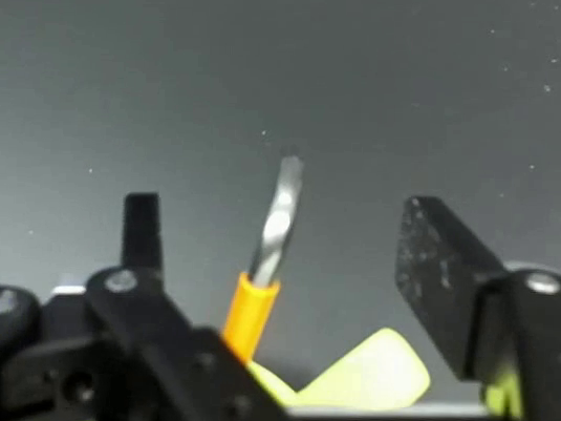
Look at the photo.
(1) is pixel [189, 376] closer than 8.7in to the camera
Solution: yes
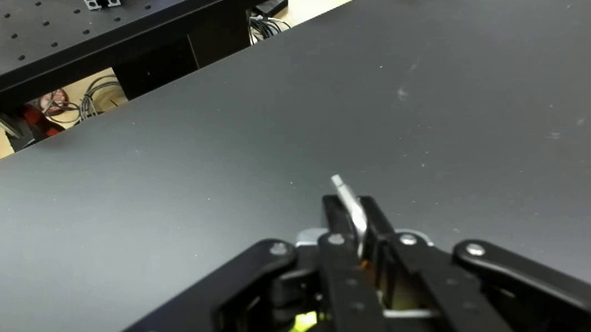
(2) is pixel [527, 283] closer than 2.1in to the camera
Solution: no
